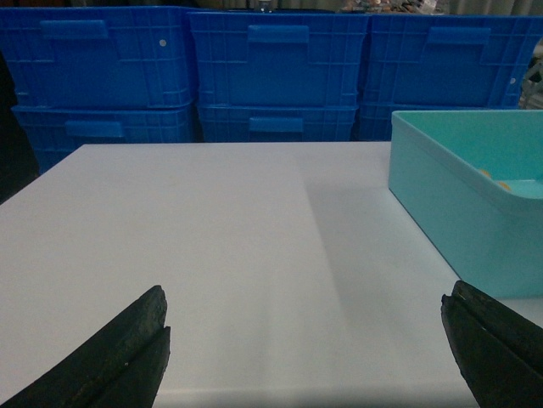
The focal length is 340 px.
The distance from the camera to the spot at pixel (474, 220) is 27.4 centimeters.
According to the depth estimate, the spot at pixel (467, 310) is 9.2 centimeters from the camera.
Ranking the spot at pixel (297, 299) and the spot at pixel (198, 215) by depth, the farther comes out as the spot at pixel (198, 215).
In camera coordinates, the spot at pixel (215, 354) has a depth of 24.1 centimeters.
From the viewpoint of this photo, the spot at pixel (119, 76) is 57.4 centimeters away.
